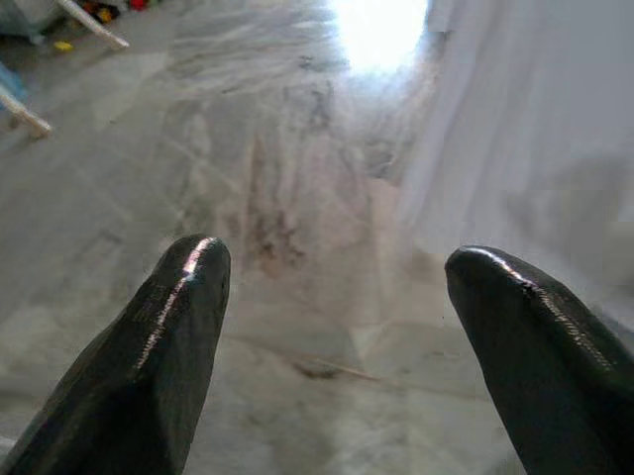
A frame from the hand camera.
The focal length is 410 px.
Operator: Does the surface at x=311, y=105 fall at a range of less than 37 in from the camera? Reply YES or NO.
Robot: NO.
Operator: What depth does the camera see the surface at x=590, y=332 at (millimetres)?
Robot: The depth is 63 mm.
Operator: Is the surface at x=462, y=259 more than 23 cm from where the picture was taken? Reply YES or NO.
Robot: NO.
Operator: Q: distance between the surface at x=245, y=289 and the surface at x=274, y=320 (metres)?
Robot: Close to 0.098 m.
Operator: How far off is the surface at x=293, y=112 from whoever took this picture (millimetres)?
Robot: The camera is 1193 mm from the surface at x=293, y=112.
